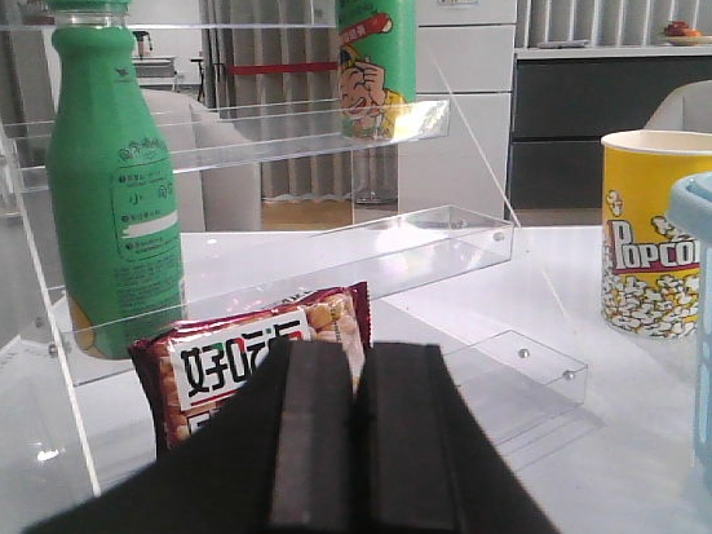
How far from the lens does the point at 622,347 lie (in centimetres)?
58.5

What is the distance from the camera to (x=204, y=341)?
0.337m

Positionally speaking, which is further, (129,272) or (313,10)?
(313,10)

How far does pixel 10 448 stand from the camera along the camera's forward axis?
1.515 ft

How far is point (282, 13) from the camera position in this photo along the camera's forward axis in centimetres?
52.8

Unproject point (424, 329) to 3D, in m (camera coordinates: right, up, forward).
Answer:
(0.068, -0.062, 0.633)

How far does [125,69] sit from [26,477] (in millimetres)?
279

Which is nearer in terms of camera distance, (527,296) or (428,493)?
(428,493)

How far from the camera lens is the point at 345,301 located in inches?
15.23

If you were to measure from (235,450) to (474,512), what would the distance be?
0.030 meters

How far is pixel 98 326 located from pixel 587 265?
61.1 cm

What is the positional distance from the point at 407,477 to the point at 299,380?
29mm

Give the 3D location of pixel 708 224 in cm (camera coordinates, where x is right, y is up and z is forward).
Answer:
(18.0, 2.2, 32.4)

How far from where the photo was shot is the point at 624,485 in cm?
41.1

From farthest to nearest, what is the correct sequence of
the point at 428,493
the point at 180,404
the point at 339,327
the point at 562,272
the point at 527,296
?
the point at 562,272, the point at 527,296, the point at 339,327, the point at 180,404, the point at 428,493

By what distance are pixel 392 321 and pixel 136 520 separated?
0.591m

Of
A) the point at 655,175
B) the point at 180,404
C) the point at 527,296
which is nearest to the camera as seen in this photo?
the point at 180,404

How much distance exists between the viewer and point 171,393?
1.080 feet

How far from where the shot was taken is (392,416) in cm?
8.9

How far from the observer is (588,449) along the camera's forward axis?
17.56 inches

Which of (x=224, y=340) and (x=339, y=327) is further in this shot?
(x=339, y=327)

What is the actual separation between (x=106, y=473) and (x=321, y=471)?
40.1 centimetres

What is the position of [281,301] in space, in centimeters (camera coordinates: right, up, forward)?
(-4.5, -2.1, 38.5)
